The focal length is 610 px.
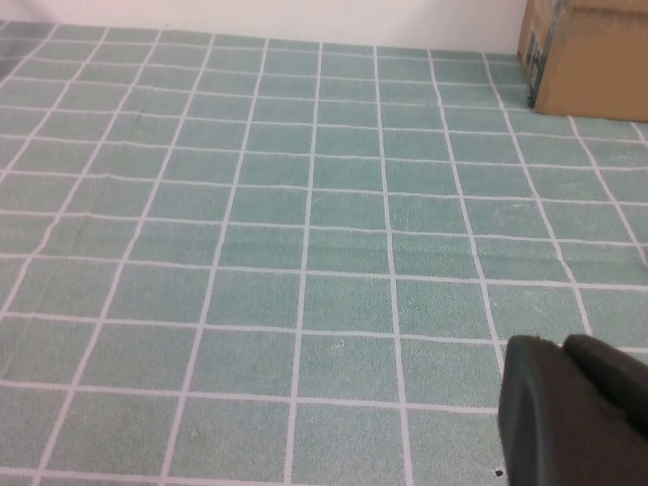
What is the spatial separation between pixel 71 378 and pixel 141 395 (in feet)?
0.117

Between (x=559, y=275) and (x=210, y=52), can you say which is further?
(x=210, y=52)

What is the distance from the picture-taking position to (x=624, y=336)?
12.49 inches

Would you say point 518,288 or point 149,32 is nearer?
point 518,288

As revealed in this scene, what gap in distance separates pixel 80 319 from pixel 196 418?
9.0 cm

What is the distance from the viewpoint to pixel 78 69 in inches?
21.00

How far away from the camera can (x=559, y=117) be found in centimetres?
48.8

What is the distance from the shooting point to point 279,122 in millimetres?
475

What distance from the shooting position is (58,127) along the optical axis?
18.17 inches

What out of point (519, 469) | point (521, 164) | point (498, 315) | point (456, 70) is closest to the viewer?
point (519, 469)

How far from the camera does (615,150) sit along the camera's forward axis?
17.86 inches

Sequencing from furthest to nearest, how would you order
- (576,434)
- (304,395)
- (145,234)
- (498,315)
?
(145,234) > (498,315) > (304,395) > (576,434)

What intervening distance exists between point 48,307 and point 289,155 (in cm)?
19.4

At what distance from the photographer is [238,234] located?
1.221ft

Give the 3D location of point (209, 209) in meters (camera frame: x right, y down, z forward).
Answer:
(-0.071, -0.030, 0.391)

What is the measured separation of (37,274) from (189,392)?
4.84 inches

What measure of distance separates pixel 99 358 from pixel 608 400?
0.260 meters

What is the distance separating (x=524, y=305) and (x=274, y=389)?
144 mm

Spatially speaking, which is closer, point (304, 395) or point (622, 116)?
point (304, 395)

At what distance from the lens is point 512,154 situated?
44.7 cm

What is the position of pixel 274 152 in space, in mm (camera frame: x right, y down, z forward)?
(-33, -75, 443)

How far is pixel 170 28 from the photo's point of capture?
598 millimetres

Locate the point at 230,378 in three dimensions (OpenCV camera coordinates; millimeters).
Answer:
(-43, 58, 292)
